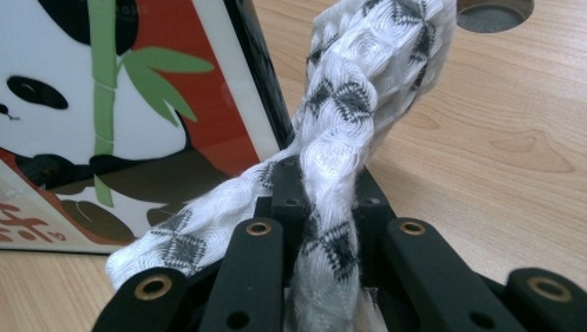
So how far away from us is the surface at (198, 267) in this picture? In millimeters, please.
approximately 83 mm
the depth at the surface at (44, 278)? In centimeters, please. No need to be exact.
approximately 23 cm
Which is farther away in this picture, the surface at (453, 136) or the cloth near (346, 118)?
the surface at (453, 136)
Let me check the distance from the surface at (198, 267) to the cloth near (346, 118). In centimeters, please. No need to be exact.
approximately 6 cm
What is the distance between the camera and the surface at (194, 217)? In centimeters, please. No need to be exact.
approximately 9 cm
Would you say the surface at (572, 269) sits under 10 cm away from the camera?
no
